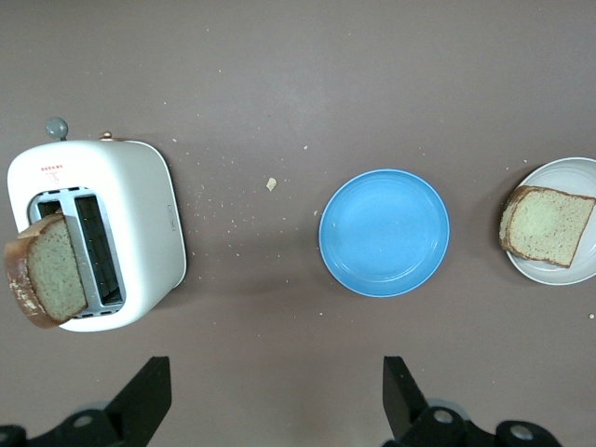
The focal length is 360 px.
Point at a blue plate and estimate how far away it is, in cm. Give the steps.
Position in the image: (384, 230)
Edge pixels: (337, 279), (431, 186)
Span in pixels = sqrt((431 - 337)^2 + (279 - 186)^2) = 132 px
True span: about 20.0 cm
Depth = focal length * true span / span in pixels = 360 * 20.0 / 132 = 54.5 cm
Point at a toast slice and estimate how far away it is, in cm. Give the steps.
Position in the image: (40, 261)
Edge pixels: (30, 226), (57, 325)
Span in pixels = sqrt((57 - 30)^2 + (325 - 226)^2) = 103 px
True span: about 10.4 cm
Depth = focal length * true span / span in pixels = 360 * 10.4 / 103 = 36.3 cm
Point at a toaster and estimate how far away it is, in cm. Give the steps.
Position in the image: (110, 186)
Edge pixels: (61, 128), (143, 313)
Span in pixels = sqrt((143 - 61)^2 + (313 - 128)^2) = 202 px
True span: about 22.9 cm
Depth = focal length * true span / span in pixels = 360 * 22.9 / 202 = 40.8 cm
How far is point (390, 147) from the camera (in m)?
0.545
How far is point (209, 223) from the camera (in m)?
0.563
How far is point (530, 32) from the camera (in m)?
0.515
